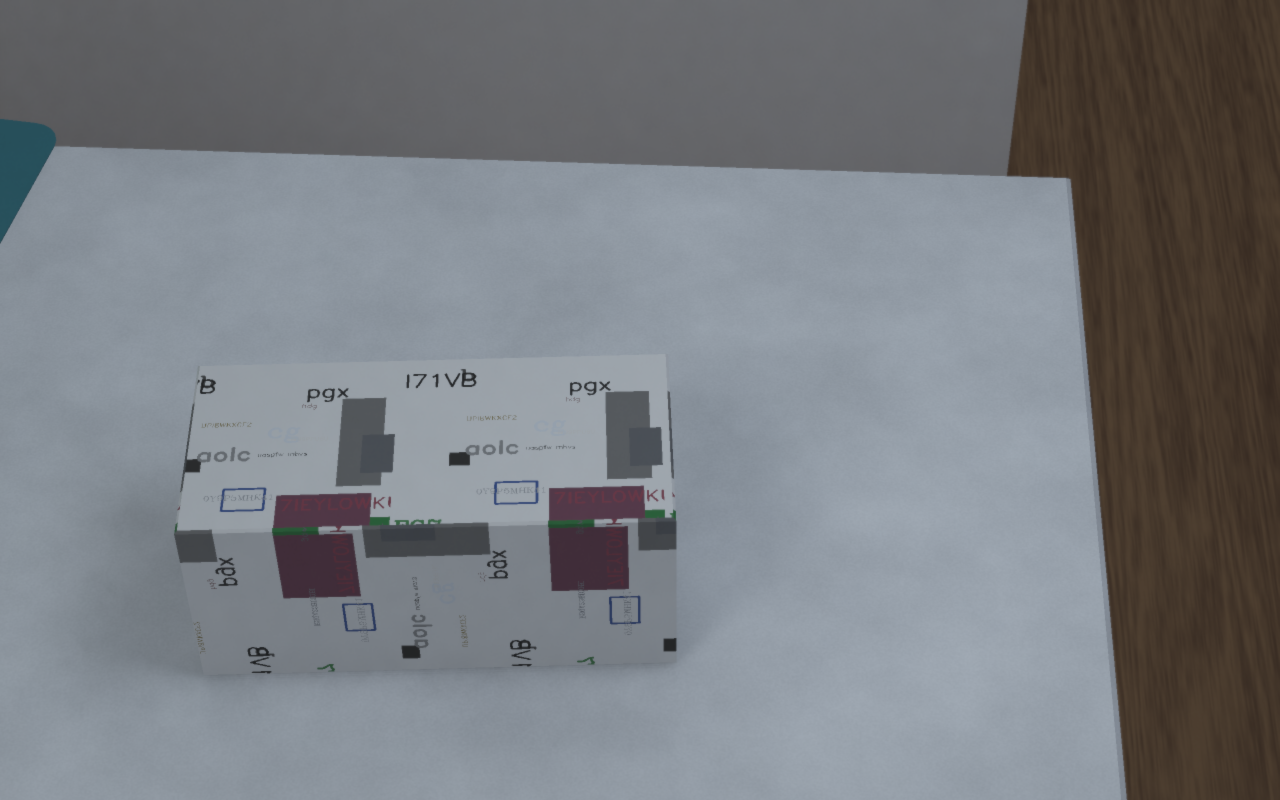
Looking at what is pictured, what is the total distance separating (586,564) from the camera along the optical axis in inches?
28.81

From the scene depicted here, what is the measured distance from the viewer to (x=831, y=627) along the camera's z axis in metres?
0.78

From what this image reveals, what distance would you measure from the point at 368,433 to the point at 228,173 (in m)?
0.22

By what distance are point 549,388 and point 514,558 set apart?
0.06 meters

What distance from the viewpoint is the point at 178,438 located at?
2.741 feet

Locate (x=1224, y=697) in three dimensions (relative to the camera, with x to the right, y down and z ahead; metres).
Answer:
(0.415, 0.211, 1.784)

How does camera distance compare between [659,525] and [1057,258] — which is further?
[1057,258]

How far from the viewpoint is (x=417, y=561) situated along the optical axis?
729 mm

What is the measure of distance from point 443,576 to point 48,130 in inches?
12.34

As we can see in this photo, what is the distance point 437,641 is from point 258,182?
0.804 ft

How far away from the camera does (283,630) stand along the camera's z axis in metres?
0.75

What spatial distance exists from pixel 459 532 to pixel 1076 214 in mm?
1510

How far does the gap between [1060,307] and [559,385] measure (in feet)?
0.69

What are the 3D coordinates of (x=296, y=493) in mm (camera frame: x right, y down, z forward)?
(-99, 27, 728)

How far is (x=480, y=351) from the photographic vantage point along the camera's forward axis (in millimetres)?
863

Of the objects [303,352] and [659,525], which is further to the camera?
[303,352]

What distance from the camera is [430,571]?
2.402 feet

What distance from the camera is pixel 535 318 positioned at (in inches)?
34.45

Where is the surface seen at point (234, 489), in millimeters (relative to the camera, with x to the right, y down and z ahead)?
(-118, 26, 729)

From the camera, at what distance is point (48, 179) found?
931 millimetres

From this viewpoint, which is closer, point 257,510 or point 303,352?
point 257,510
